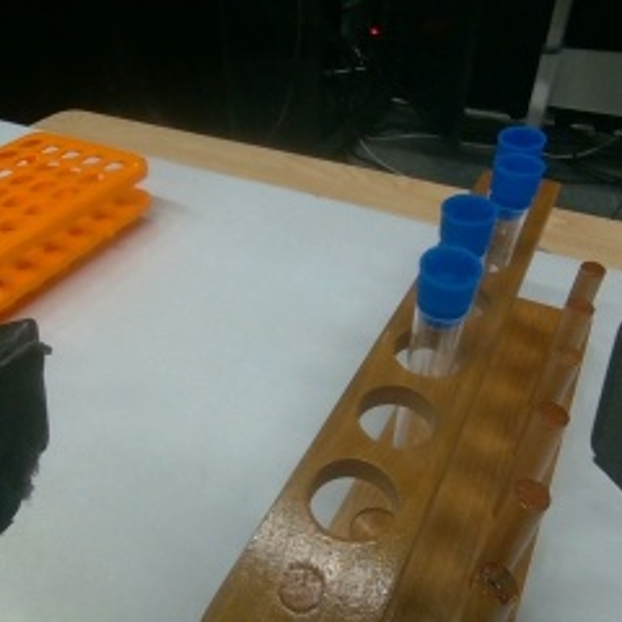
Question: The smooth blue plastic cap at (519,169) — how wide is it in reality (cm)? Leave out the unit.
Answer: 1.5

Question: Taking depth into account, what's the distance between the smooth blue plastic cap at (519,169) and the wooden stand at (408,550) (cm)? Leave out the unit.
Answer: 13.6

